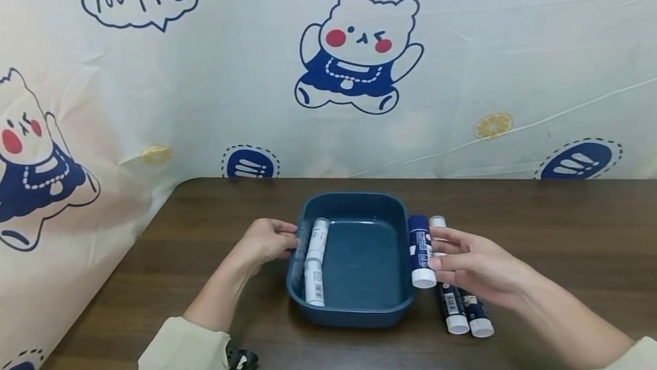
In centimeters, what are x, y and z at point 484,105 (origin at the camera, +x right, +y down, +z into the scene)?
(26.2, -14.8, 59.4)

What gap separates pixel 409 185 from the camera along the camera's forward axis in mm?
738

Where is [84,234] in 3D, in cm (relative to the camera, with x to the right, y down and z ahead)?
(-33.8, 7.7, 47.3)

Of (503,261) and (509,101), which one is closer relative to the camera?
(503,261)

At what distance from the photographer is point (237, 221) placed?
0.641 metres

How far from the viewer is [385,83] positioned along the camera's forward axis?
577 millimetres

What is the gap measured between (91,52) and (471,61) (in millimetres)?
561

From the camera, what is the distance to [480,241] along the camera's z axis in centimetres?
38.8

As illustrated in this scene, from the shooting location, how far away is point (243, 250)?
0.393 metres

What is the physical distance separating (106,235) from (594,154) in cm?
85.7

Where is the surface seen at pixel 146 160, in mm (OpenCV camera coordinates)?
(-331, -48, 630)

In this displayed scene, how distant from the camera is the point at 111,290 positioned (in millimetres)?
509

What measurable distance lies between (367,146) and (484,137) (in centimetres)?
21.2

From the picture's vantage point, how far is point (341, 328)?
0.443 meters

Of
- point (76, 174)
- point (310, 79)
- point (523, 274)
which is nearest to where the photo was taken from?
point (523, 274)

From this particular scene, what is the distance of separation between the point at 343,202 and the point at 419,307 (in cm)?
21.6

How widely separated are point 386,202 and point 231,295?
0.301 m

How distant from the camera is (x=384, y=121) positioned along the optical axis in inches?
24.79

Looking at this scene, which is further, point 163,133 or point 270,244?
point 163,133

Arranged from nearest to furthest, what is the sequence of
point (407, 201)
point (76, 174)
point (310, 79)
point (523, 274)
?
1. point (523, 274)
2. point (76, 174)
3. point (310, 79)
4. point (407, 201)

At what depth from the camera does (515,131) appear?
0.628m

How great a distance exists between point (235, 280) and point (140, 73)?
398 mm

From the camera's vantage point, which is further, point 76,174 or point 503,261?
point 76,174
